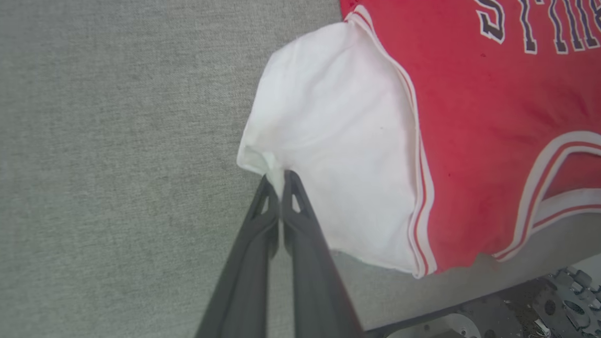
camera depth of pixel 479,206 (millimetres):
166
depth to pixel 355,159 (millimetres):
152
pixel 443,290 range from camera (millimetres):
180
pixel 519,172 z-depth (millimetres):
174
